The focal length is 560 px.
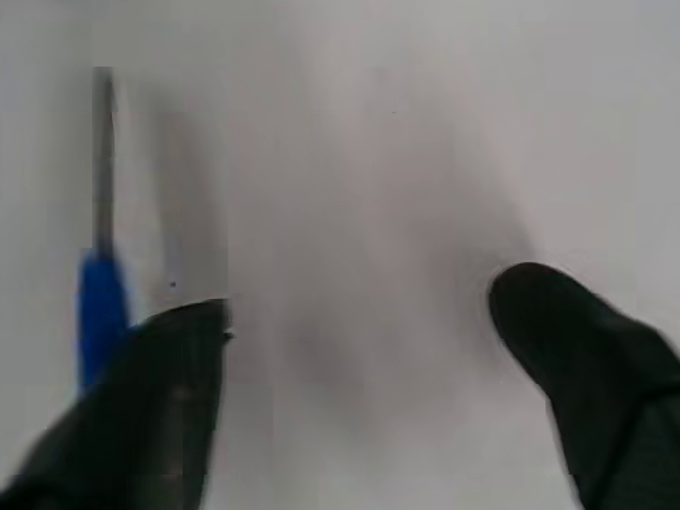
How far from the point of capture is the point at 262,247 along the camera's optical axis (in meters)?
0.114

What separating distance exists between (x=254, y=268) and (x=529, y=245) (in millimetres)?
55

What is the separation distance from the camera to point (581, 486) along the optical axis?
0.075 meters

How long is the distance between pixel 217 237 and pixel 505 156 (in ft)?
0.197

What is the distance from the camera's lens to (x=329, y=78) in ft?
0.375

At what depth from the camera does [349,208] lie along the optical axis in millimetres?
114

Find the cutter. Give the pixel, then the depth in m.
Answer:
(98, 313), 0.103 m

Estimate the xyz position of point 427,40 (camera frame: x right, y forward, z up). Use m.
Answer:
(0.018, 0.113, 0.043)

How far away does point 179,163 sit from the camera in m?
0.114

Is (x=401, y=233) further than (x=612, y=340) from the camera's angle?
Yes

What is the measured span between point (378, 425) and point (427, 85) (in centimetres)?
6.9

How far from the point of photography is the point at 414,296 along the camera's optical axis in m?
0.112

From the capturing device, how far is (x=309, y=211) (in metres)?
0.114

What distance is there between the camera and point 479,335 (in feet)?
0.362

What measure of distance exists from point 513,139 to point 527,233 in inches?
0.75

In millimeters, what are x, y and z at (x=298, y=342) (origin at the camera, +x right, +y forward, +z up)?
(-8, 112, -18)
